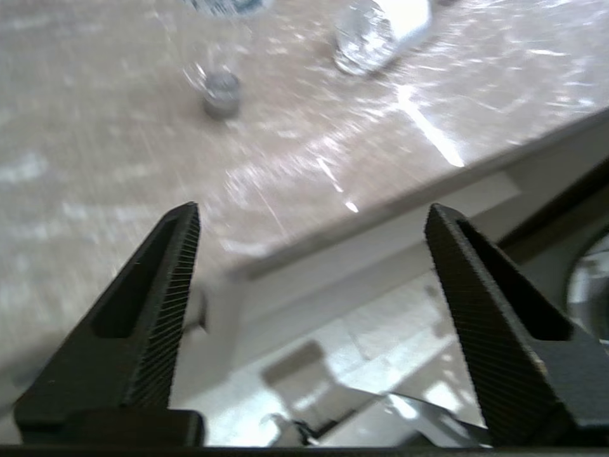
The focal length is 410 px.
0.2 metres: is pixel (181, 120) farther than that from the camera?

yes

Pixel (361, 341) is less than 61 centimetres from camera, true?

no

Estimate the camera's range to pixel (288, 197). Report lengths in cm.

That's 31.9 centimetres.

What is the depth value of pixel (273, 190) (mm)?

319 millimetres.

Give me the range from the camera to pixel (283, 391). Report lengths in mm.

Depth: 1031 millimetres.

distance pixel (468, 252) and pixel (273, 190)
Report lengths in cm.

22.8 centimetres or so.

